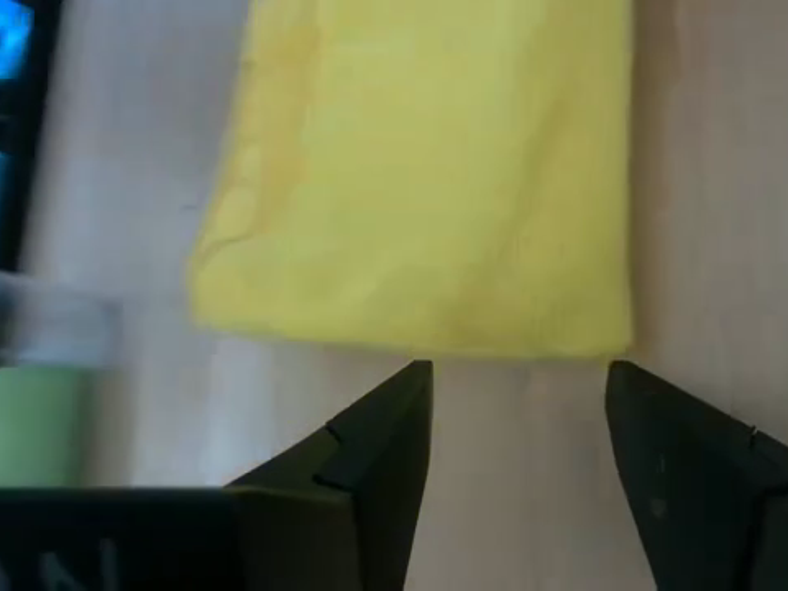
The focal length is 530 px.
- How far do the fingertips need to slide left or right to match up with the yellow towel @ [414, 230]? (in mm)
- Looks like 25mm to the left.
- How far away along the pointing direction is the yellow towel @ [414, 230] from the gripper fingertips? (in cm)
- Estimated 3.9cm.
